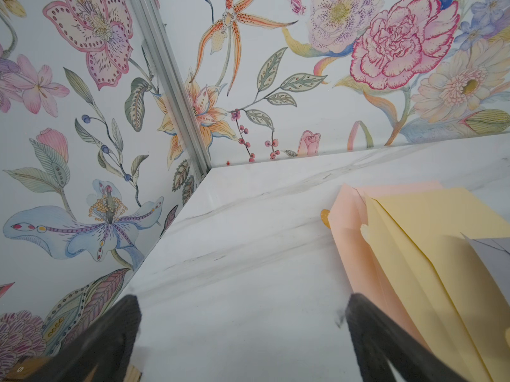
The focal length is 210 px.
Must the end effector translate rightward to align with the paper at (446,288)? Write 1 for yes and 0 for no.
1
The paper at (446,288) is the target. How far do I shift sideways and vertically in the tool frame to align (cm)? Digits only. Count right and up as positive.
18, -7
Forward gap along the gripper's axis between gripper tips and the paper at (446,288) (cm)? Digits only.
7
